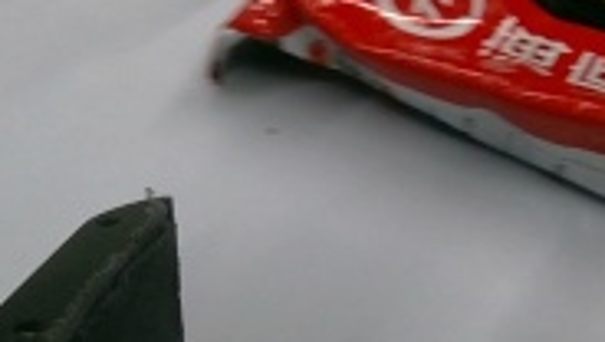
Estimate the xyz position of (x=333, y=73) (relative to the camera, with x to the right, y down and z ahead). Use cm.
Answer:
(0.9, -2.5, 18.9)

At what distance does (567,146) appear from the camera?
14.3 cm

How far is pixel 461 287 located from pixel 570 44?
0.064 m

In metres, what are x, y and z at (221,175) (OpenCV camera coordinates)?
(-0.018, 0.001, 0.167)

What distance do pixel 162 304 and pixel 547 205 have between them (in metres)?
0.101

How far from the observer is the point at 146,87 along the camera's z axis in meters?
0.187

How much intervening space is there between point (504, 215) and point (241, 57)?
82mm

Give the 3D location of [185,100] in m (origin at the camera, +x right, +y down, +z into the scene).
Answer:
(-0.029, -0.018, 0.183)

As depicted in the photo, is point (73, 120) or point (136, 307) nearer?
point (136, 307)

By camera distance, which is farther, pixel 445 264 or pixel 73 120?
pixel 73 120

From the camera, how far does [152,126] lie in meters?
0.178

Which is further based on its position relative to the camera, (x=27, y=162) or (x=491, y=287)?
(x=27, y=162)

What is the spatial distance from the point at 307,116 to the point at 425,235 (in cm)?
4.5

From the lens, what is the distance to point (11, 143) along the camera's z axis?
0.175 meters

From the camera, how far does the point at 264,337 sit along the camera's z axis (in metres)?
0.139

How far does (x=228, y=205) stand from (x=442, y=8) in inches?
2.60

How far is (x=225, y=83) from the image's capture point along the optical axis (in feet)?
0.614

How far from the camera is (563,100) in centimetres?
13.9

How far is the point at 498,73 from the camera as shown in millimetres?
145

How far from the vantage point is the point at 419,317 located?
14.1cm

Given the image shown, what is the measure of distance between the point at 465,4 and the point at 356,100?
0.118ft

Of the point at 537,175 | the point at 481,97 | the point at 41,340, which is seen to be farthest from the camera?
the point at 537,175

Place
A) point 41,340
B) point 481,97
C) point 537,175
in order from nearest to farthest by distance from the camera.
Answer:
point 41,340, point 481,97, point 537,175
